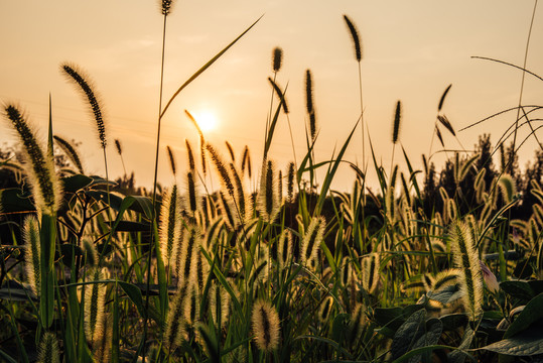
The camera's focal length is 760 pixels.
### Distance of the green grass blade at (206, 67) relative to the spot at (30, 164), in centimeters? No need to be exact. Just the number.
16

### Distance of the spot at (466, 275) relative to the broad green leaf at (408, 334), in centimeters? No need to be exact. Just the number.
8

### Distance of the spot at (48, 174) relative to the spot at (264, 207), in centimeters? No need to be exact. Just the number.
20

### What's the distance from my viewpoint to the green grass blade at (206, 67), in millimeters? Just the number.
610

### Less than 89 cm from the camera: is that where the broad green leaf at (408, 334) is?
Yep

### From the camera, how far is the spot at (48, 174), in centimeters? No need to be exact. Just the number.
54

